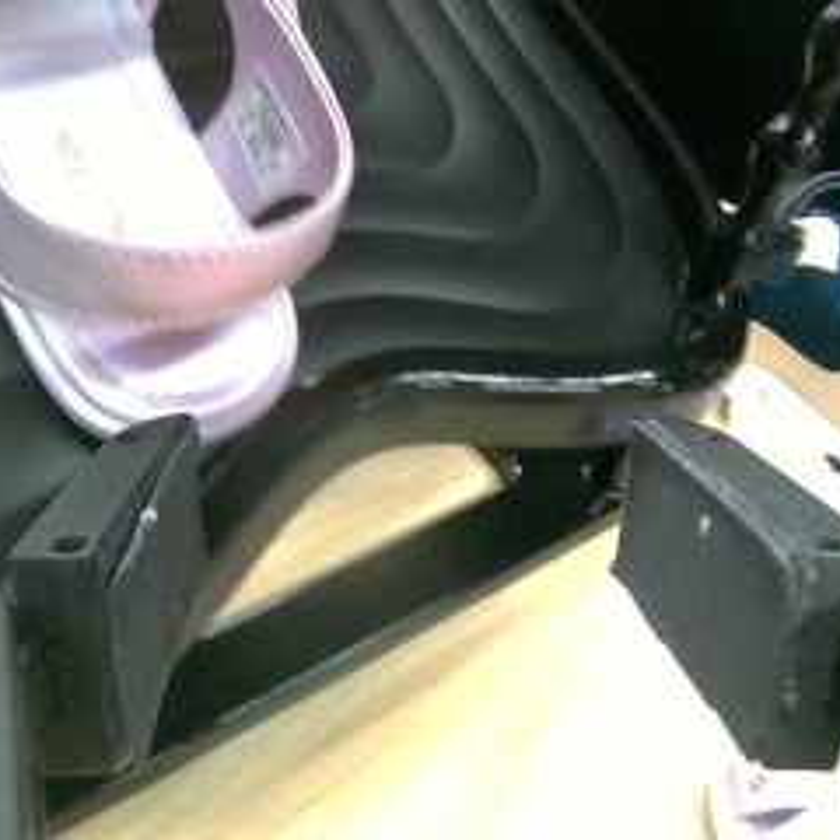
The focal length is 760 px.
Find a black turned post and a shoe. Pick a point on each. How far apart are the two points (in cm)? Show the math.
Black turned post: pixel (719, 271), depth: about 21.0 cm
Shoe: pixel (75, 138), depth: about 16.0 cm
Gap in the image plane: about 16.3 cm
Depth gap = 21.0 - 16.0 = 5.0 cm
Straight-line distance = sqrt(gap in the image plane^2 + depth gap^2) = sqrt(16.3^2 + 5.0^2) = 17.0 cm
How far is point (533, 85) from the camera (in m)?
0.23
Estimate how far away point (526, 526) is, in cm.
26.7
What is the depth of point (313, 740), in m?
0.22
